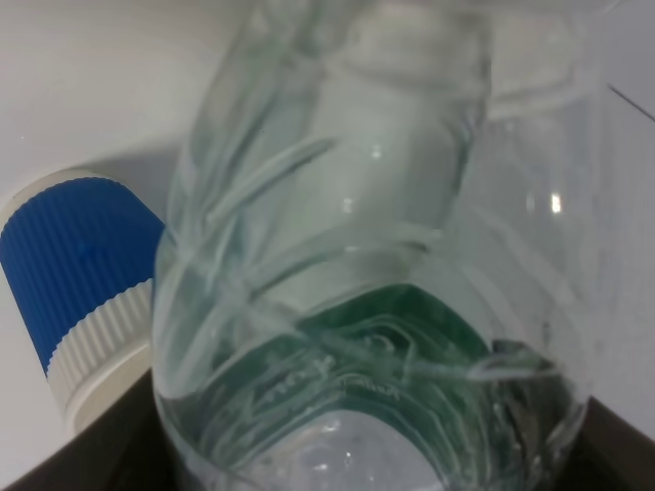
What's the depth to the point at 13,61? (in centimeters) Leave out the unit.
18.9
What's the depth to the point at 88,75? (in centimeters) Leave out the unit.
20.6
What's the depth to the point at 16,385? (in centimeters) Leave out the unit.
26.0
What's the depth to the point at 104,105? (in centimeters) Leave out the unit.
21.8
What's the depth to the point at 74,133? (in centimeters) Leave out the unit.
21.9
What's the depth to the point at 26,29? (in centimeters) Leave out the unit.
18.4
